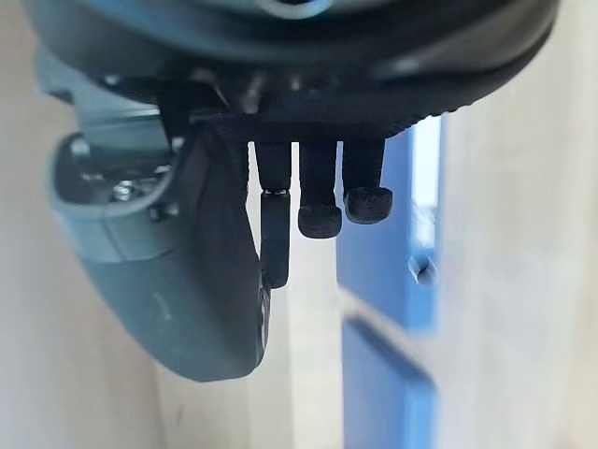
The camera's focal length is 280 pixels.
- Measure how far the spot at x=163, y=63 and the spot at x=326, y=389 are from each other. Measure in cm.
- 59.0 centimeters
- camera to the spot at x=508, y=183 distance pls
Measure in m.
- 0.208 meters
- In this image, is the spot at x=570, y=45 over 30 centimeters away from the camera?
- no
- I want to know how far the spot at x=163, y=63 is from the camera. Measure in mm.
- 43 millimeters
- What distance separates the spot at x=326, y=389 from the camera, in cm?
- 53.0 centimeters
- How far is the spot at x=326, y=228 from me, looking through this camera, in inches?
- 5.5 inches
